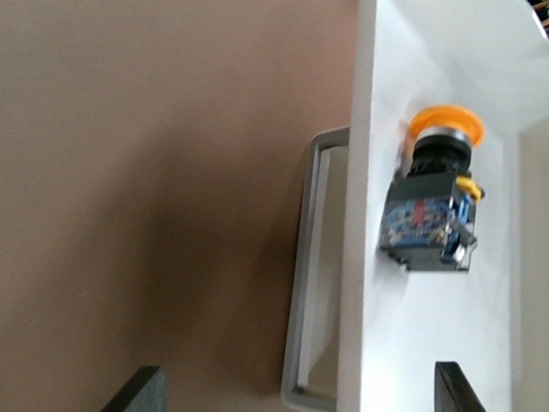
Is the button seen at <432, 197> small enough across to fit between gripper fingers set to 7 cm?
Yes
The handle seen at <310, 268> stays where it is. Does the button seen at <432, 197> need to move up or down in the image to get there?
down
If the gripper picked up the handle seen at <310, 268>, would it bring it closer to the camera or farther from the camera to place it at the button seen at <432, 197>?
closer
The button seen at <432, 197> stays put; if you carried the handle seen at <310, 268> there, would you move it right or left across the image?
right
